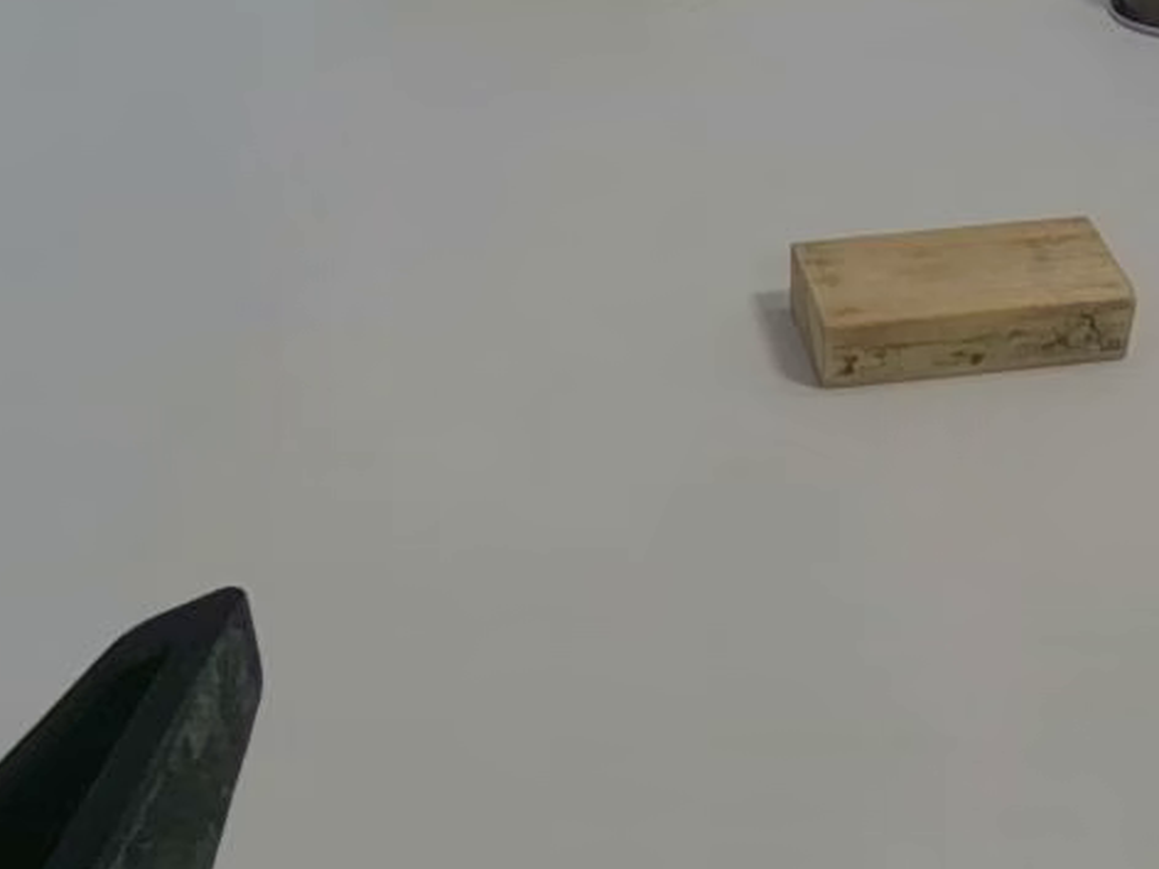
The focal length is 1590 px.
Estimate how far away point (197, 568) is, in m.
0.262
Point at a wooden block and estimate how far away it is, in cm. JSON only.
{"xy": [985, 295], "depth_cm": 29.2}
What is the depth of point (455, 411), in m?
0.292
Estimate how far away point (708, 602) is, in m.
0.255
